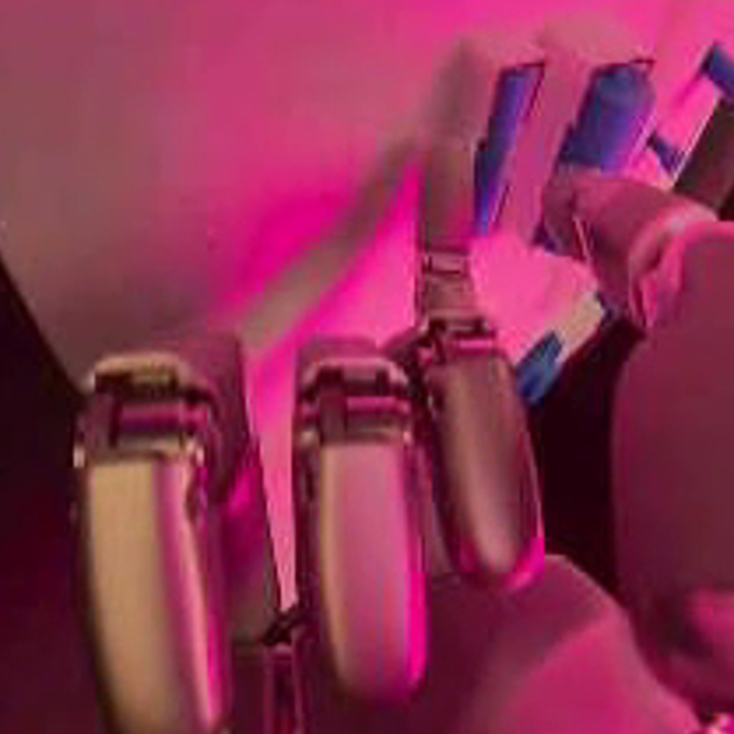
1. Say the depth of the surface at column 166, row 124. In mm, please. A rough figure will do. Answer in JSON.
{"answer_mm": 85}
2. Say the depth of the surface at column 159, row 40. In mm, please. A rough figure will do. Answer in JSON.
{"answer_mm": 74}
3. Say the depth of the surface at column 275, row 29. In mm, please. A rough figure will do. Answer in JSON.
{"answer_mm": 83}
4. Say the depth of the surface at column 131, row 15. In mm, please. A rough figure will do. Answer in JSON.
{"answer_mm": 68}
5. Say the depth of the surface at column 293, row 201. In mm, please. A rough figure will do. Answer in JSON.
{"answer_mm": 115}
